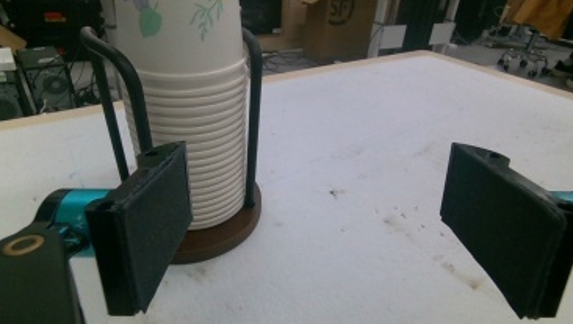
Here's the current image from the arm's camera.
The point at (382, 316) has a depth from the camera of 0.193 metres.
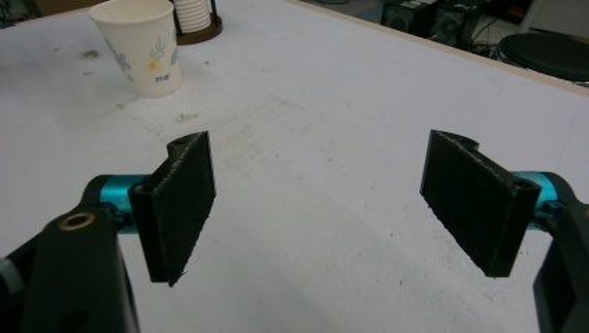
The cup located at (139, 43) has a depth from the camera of 0.275 metres.
